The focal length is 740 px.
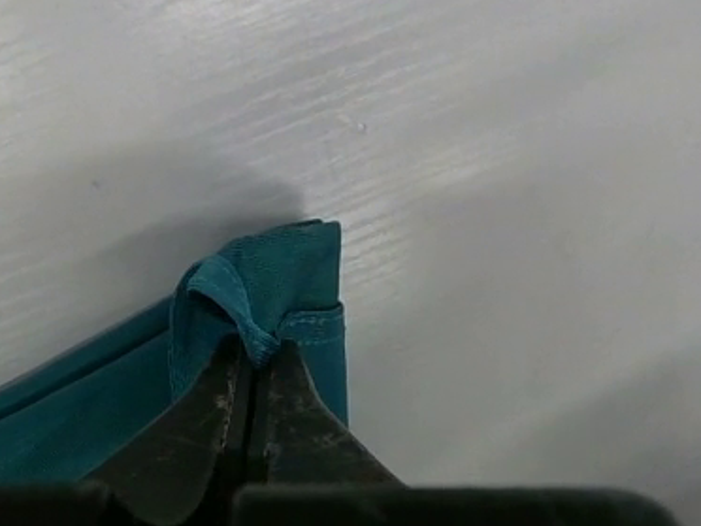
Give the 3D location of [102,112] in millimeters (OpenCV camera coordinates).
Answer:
(-54, -33, 157)

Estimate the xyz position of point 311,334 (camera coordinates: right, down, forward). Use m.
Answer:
(-0.010, 0.017, 0.177)

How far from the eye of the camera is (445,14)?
17.8 centimetres

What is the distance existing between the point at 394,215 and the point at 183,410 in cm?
10.1

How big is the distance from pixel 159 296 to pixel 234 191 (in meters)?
0.03

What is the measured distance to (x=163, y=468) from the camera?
0.259ft

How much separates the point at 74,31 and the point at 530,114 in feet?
0.37

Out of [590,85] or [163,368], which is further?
[590,85]

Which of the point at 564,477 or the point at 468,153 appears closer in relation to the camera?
the point at 468,153

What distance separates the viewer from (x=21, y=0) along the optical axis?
0.15 metres

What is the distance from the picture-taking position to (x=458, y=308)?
0.667 ft

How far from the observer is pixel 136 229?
0.549ft

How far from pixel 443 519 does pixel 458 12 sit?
0.16 meters

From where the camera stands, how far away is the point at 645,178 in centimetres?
21.1

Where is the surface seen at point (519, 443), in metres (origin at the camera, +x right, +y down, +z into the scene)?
(0.050, 0.054, 0.225)

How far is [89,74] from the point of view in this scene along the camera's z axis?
15.4cm

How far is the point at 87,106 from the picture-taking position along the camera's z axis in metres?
0.16

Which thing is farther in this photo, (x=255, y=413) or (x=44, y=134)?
(x=44, y=134)

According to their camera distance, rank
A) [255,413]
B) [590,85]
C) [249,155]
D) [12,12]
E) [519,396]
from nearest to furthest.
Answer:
1. [255,413]
2. [12,12]
3. [249,155]
4. [590,85]
5. [519,396]

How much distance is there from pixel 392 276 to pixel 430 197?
2.2 cm

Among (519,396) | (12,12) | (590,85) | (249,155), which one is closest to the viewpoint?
(12,12)

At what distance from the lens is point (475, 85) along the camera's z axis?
0.19 meters

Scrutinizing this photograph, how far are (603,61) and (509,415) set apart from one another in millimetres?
102
